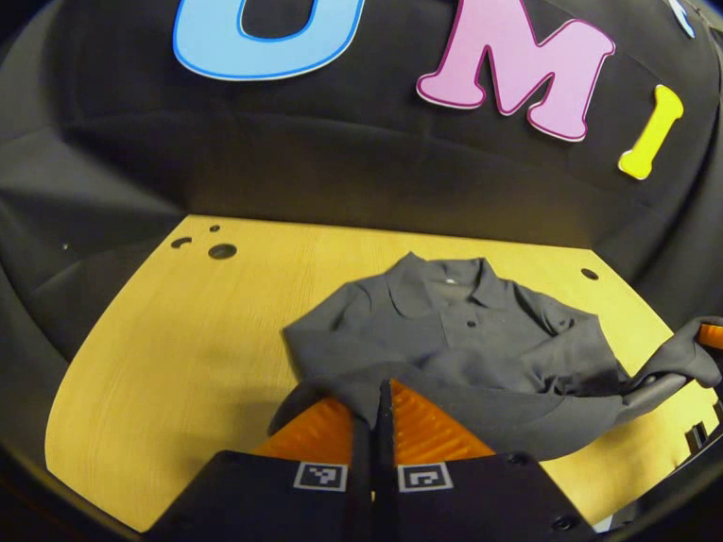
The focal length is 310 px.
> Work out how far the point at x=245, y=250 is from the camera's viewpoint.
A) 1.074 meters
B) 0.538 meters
B
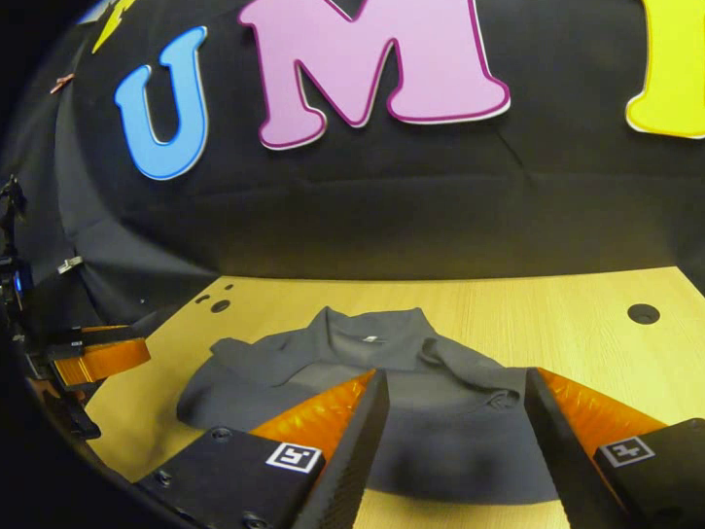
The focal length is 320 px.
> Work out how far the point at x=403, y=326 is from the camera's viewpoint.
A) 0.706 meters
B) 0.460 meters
B
